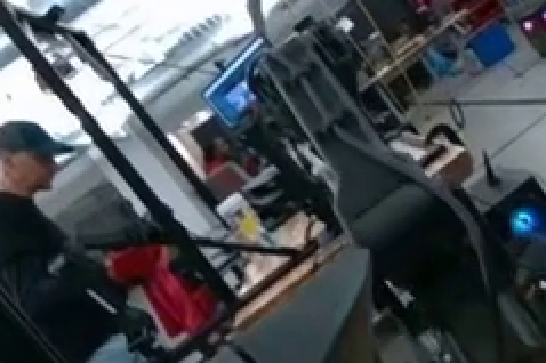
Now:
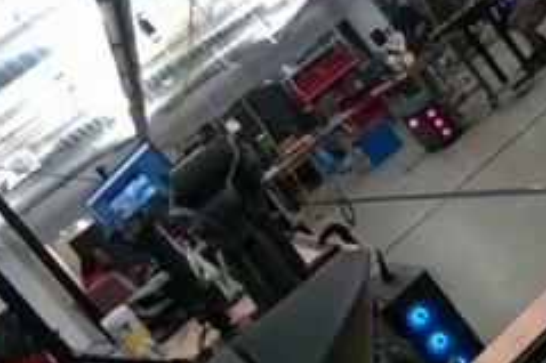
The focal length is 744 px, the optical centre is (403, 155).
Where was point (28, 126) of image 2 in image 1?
[153, 19]
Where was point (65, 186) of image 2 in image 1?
[187, 78]
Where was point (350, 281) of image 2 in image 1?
on the gripper
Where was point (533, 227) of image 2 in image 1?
out of view
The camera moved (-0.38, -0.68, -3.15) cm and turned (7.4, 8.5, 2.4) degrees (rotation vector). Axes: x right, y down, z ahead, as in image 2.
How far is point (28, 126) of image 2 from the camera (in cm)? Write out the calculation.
Same point in image 1: (153, 19)
Lens distortion: small
Without the rotation = (153, 19) rotated by (-7.4, -8.5, -2.4) degrees = (24, 125)
Parallax in x = 24 - 28 = -4 px, too small to triangulate
Depth ≈ 467.5 cm
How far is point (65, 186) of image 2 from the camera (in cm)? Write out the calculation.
Same point in image 1: (187, 78)
Lens distortion: small
Without the rotation = (187, 78) rotated by (-7.4, -8.5, -2.4) degrees = (61, 185)
Parallax in x = 61 - 65 = -4 px, too small to triangulate
Depth ≈ 480.2 cm
